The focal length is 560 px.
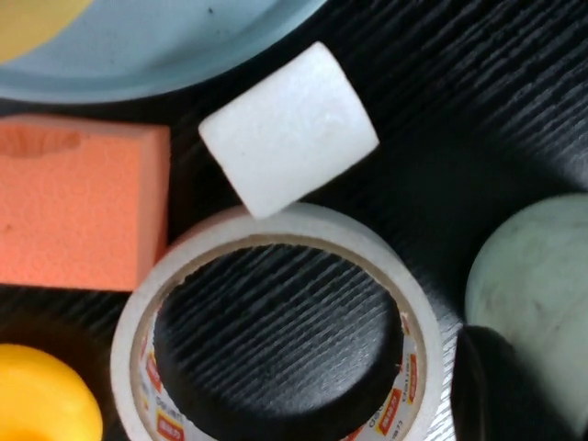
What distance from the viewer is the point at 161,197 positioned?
0.500ft

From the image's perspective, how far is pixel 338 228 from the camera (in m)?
0.15

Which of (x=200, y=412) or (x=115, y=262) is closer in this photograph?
(x=200, y=412)

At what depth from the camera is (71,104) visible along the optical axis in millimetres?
153

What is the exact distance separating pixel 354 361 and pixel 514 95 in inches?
3.72

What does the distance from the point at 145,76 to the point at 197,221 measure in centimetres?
4.3

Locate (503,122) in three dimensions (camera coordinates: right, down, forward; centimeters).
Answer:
(6.2, -3.1, 16.8)

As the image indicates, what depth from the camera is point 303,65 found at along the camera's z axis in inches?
5.11

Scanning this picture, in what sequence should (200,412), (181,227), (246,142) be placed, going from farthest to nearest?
(181,227) → (246,142) → (200,412)

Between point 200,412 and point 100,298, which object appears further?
point 100,298

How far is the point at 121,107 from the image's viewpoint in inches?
6.09

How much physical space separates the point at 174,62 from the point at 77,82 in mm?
25

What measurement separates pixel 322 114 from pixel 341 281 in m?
0.06

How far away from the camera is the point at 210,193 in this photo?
16.2 centimetres

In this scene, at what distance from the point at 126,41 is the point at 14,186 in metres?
0.05

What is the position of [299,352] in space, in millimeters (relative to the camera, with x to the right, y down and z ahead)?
(1, 40, 178)

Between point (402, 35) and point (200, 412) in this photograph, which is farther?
point (402, 35)

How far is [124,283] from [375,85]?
8.8cm

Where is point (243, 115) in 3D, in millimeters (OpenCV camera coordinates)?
(-12, -26, 130)

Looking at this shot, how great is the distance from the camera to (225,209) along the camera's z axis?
161mm

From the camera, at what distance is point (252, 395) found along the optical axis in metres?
0.09

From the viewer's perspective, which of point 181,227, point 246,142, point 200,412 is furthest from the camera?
point 181,227

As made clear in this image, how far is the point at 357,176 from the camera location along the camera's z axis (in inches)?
6.57
